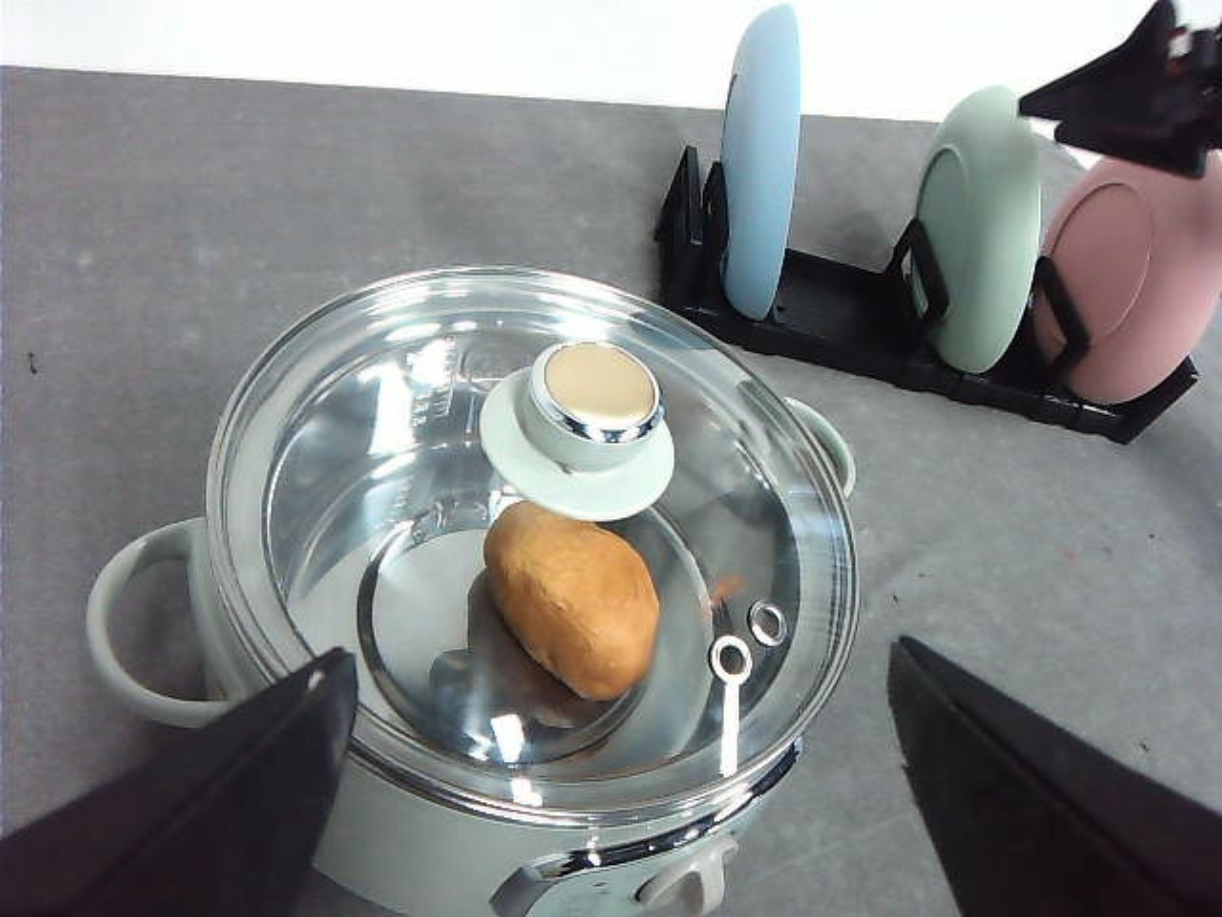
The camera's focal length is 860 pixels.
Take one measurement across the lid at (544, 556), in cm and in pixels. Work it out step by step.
Actual span ~ 23.5 cm
Edge pixels: (292, 329), (770, 759)
Apparent span = sqrt((770 - 292)**2 + (759 - 329)**2) = 643 px
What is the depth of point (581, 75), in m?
0.79
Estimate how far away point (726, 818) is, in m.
0.28
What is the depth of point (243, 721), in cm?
10.0
